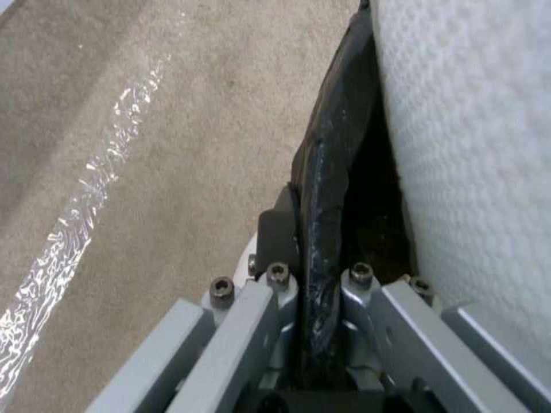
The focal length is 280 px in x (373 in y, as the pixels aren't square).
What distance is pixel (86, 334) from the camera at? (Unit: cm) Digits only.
38.4
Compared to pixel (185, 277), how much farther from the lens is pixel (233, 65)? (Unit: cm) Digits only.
15.5
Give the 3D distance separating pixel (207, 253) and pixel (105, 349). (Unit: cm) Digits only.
17.5
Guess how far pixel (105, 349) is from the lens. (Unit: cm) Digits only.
38.8
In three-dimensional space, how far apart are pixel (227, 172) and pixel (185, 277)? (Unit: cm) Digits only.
16.6
